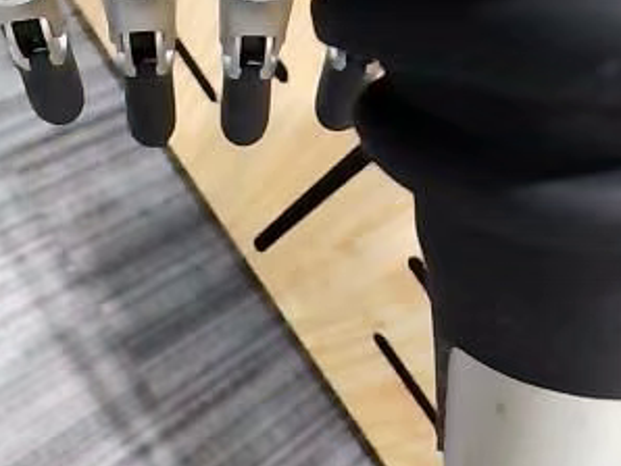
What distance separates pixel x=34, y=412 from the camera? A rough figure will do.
543 mm from the camera.

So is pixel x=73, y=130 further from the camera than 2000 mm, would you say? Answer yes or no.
No.

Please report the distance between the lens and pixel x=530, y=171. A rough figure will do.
The depth is 64 mm.

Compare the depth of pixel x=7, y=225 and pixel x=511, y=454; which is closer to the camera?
pixel x=511, y=454

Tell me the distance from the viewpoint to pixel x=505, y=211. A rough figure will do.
The depth is 65 mm.

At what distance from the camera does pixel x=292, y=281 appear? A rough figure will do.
Looks like 584 mm.

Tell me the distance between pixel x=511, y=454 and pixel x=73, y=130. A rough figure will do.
About 669 mm.

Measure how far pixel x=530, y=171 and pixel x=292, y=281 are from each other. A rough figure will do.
The distance is about 525 mm.

